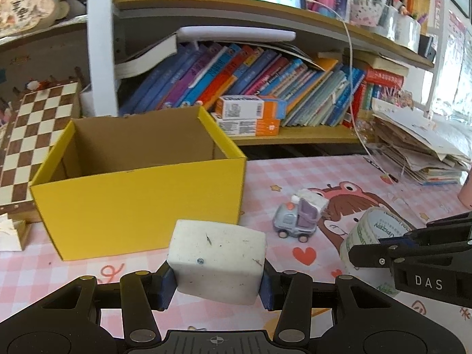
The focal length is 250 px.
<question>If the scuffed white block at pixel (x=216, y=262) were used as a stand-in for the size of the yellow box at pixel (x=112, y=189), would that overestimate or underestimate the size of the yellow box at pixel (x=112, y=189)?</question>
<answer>Underestimate</answer>
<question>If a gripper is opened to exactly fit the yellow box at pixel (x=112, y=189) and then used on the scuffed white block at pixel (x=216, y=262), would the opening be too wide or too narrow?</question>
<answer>Too wide</answer>
